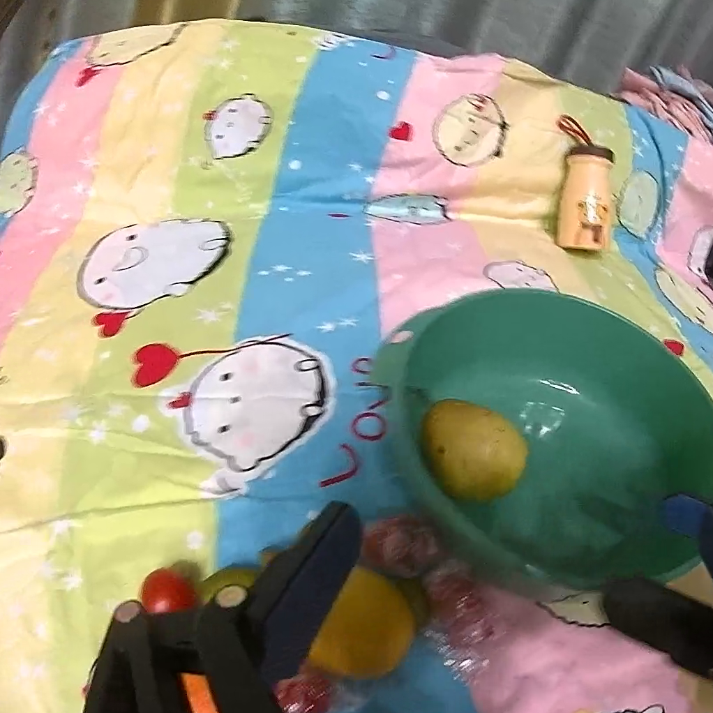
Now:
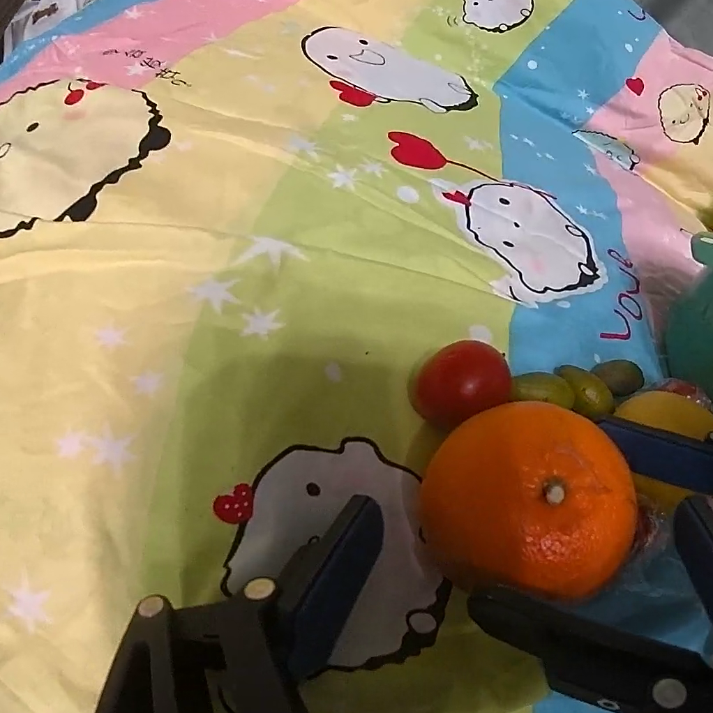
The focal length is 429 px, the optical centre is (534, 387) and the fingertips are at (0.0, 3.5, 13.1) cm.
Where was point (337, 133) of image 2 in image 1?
[96, 380]
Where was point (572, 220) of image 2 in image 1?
[309, 349]
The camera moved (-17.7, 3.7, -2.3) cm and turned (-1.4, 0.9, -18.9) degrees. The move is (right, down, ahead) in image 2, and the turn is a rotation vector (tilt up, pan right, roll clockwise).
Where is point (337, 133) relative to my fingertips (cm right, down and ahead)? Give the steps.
Same point in image 1: (96, 380)
Lens distortion: too large to triangulate
Depth by eye ≈ 19.1 cm
Right of the camera ≈ -11.1 cm
Down from the camera ≈ -14.2 cm
From the fingertips = (right, down, depth) - fingertips = (-11.1, -14.2, 19.1) - (0.0, 3.5, 13.1) = (-11.1, -17.7, 6.0) cm
Between the fingers? no
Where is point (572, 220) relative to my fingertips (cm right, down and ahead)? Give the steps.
Same point in image 1: (309, 349)
Lens distortion: too large to triangulate
Depth by eye ≈ 29.7 cm
Right of the camera ≈ 2.8 cm
Down from the camera ≈ -12.2 cm
From the fingertips = (right, down, depth) - fingertips = (2.8, -12.2, 29.7) - (0.0, 3.5, 13.1) = (2.8, -15.7, 16.6) cm
Between the fingers? no
